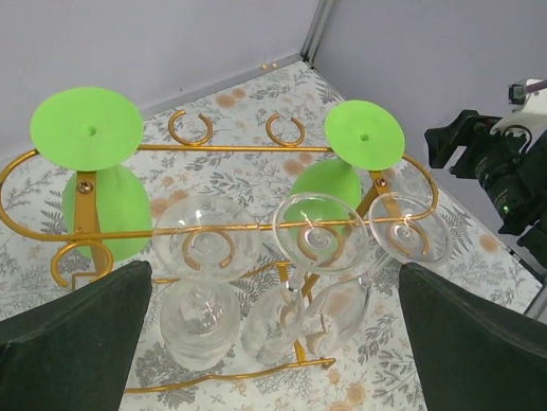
d(the surface at (x=468, y=114), the surface at (x=345, y=379)) - 15.8 inches
nearer to lens (the surface at (x=495, y=73) / the surface at (x=505, y=385)) - the surface at (x=505, y=385)
farther from lens, the surface at (x=468, y=114) or the surface at (x=270, y=103) - the surface at (x=270, y=103)
farther of the surface at (x=155, y=121) and the surface at (x=345, y=379) - the surface at (x=155, y=121)
viewer distance to the surface at (x=214, y=30) - 30.4 inches
